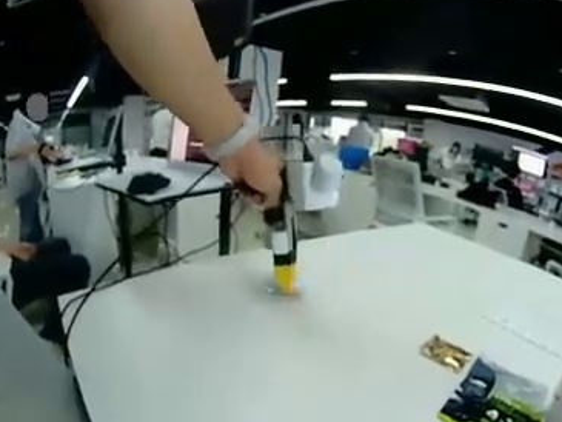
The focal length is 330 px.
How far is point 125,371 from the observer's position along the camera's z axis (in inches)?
11.16

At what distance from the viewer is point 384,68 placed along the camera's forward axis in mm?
4725

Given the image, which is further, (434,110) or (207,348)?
(434,110)

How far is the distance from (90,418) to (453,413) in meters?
0.359

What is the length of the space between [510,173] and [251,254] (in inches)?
197.50

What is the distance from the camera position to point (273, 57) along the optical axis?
473.8 centimetres

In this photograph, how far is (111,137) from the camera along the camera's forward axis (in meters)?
1.322

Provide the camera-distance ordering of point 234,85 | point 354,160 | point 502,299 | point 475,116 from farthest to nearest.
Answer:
point 475,116 → point 354,160 → point 234,85 → point 502,299

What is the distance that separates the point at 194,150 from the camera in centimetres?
85.1

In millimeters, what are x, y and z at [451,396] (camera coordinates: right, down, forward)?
(187, 189, 273)

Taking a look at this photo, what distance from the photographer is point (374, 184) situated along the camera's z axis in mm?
2189

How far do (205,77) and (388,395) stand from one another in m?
0.385

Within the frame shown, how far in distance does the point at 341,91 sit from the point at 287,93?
92.7 cm

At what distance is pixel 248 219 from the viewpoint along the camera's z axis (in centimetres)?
329.1

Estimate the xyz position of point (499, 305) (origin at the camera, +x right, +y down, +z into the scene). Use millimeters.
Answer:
(430, 160, 516)

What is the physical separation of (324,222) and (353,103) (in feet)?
10.624

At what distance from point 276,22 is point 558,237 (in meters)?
3.987

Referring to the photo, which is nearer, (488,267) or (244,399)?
(244,399)

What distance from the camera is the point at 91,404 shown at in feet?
0.750

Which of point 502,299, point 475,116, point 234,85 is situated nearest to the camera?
point 502,299

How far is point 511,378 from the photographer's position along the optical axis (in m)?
0.296

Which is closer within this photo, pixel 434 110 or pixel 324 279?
pixel 324 279

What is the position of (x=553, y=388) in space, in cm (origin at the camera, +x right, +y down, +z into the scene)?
(37.0, 20.7, 27.1)
